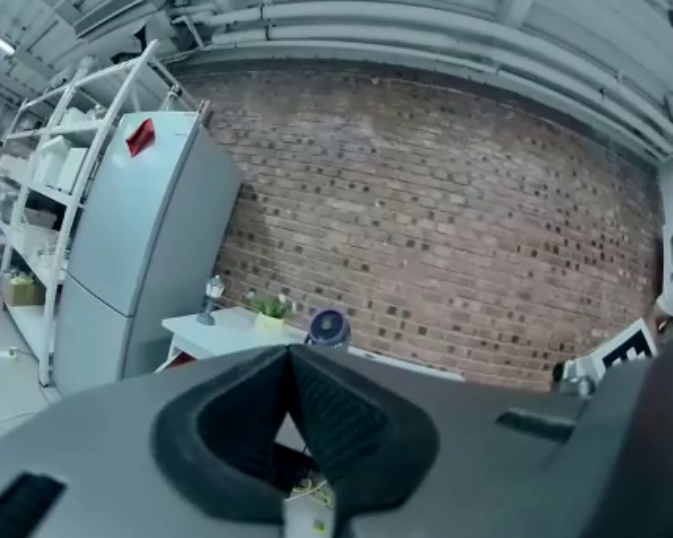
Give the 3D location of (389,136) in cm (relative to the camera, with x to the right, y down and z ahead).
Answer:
(33.4, -75.9, 127.1)

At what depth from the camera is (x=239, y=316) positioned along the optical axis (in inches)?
42.05

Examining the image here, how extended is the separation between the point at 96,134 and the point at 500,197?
2.161 m

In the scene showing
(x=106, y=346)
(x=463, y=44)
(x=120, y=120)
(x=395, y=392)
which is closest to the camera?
(x=395, y=392)

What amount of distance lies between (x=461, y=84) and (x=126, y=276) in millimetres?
2167

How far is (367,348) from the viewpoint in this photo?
4.016ft

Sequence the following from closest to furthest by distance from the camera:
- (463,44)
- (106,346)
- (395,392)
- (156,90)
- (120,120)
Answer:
(395,392) < (106,346) < (120,120) < (156,90) < (463,44)

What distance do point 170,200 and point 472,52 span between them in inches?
72.76

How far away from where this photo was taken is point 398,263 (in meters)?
1.238

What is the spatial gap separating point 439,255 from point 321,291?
636 millimetres

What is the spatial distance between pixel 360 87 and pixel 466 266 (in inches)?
49.41

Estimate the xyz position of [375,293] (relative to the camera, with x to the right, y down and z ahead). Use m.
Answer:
(0.196, 0.125, 1.237)

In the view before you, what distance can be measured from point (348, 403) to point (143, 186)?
39.91 inches

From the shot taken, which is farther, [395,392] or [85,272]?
[85,272]

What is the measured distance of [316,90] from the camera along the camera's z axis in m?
1.308

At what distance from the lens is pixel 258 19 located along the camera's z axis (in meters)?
0.963

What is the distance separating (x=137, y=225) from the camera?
676 mm

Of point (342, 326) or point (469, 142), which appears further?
point (469, 142)

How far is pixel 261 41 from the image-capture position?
112.9cm

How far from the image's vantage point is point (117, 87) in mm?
834

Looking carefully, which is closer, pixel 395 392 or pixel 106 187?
pixel 395 392

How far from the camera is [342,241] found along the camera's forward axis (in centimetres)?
125.3

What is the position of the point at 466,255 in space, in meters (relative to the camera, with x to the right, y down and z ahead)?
(0.682, -0.055, 1.225)
